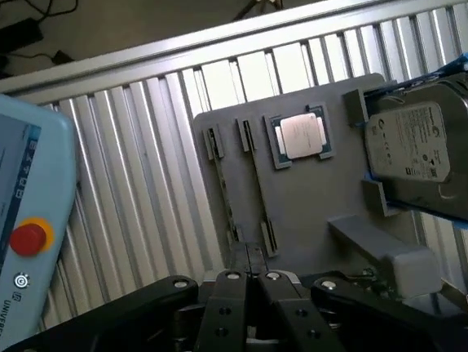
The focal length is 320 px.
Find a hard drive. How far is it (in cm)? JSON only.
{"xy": [411, 151], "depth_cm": 26.0}
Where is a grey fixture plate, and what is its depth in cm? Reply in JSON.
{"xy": [301, 205], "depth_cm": 34.4}
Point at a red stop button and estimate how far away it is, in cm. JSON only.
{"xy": [29, 237], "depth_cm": 30.0}
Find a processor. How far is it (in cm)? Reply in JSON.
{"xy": [302, 136], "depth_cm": 32.7}
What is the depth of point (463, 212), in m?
0.219
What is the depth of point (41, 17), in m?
1.185
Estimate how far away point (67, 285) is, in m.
0.364
